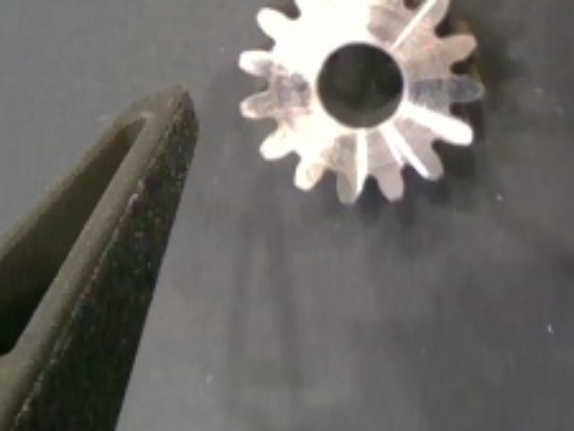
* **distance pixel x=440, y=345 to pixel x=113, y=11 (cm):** 10.1
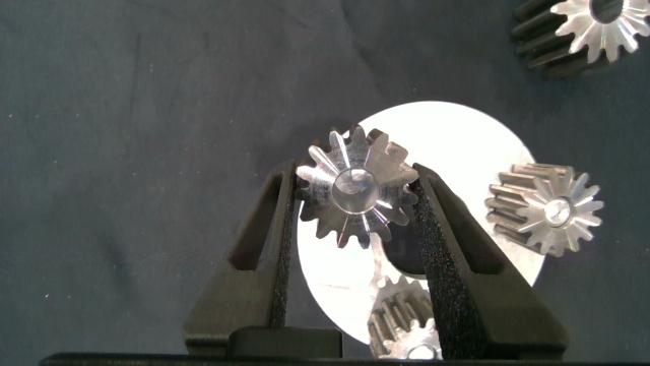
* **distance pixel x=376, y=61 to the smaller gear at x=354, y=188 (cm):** 9.0
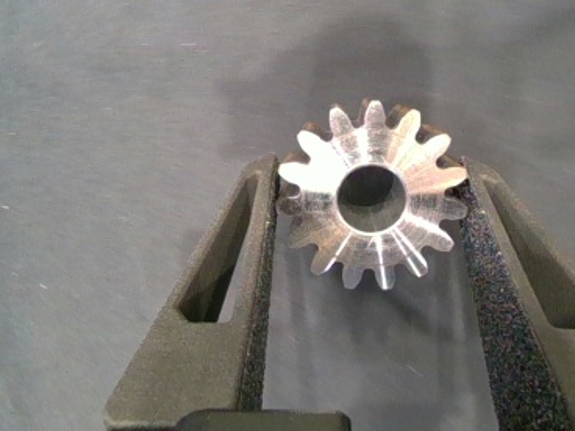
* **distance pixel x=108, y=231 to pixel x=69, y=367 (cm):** 5.1
